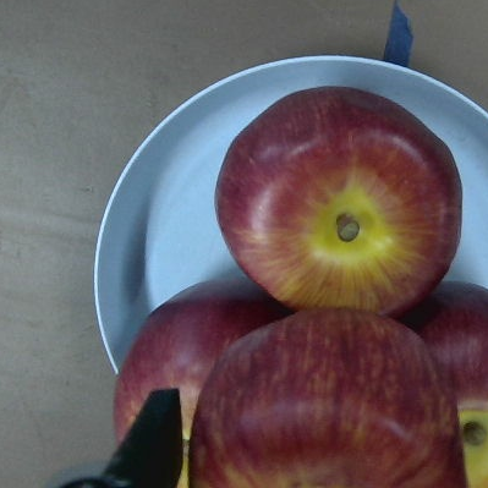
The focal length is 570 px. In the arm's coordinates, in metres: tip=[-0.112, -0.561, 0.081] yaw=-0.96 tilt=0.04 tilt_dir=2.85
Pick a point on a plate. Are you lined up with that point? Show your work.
Plate: pixel (162, 244)
Spot straight below the gripper: (345, 306)
Gap right in the picture ≈ -0.075 m
Gap up in the picture ≈ 0.031 m
Picture right, in the arm's axes = (cos(yaw), sin(yaw)) = (cos(-0.96), sin(-0.96)) = (0.574, -0.819)
Picture up, in the arm's axes = (-sin(yaw), cos(yaw)) = (0.819, 0.574)
Move = gap right · picture right + gap up · picture up = -0.075 · (0.574, -0.819) + 0.031 · (0.819, 0.574) = (-0.018, 0.079) m
Goal = tip + move = (-0.112, -0.561) + (-0.018, 0.079) = (-0.130, -0.482) m
Distance to move = √((-0.018)² + 0.079²) = 0.081 m
Lined up (within 0.02 m)? 0.081 ≥ 0.02, so no
